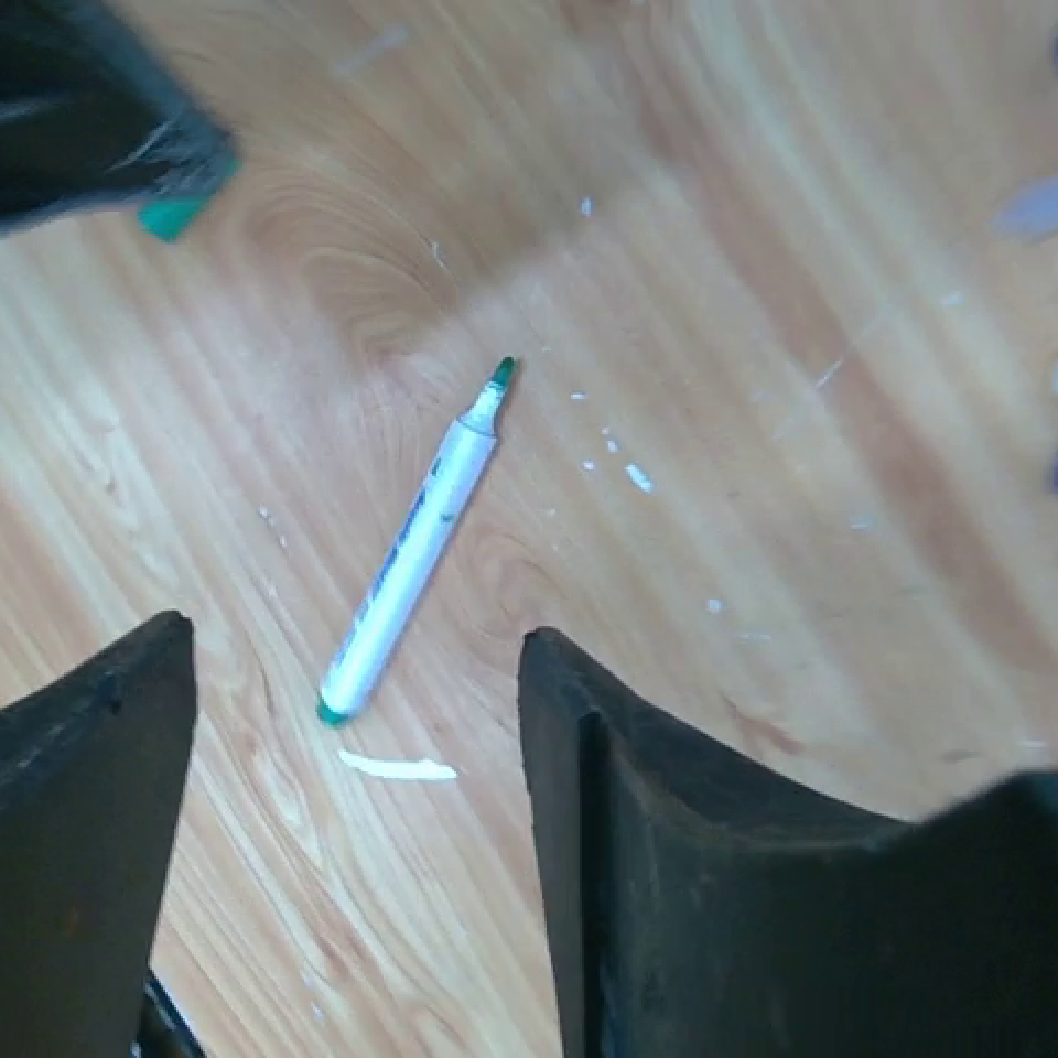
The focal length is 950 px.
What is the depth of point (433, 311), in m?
0.25
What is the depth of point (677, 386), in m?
0.24
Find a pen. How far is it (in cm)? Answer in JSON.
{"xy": [384, 611], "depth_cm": 26.1}
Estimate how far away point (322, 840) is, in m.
0.28
